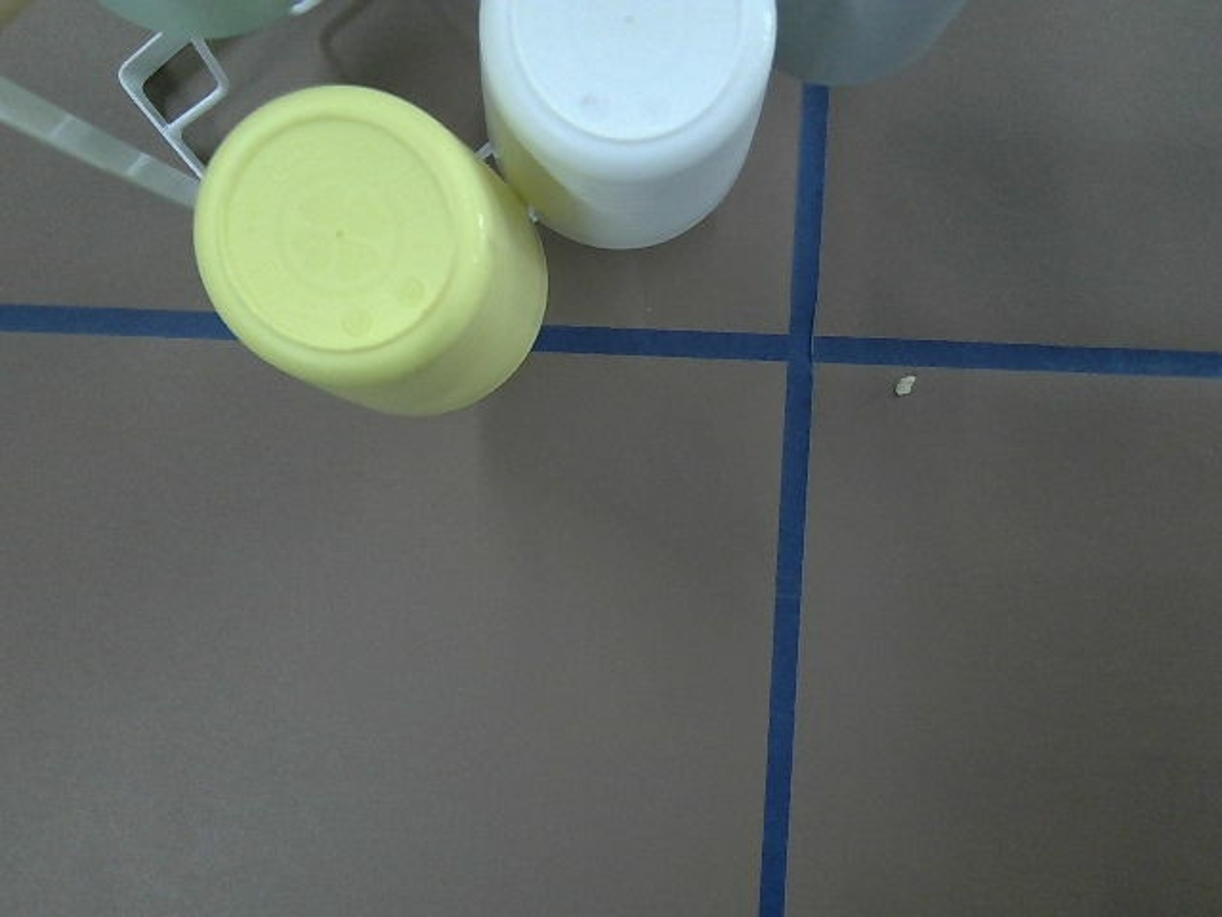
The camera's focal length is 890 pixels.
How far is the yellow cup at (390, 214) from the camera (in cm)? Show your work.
True span ≈ 5.5 cm
Edge pixels: (308, 380), (437, 122)
Apparent span = √((437 − 308)² + (380 − 122)²) = 288 px
Depth = focal length × true span ÷ apparent span = 890 × 5.5 ÷ 288 = 17.0 cm
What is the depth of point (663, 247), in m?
0.325
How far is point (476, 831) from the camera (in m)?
0.340
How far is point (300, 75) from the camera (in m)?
0.316
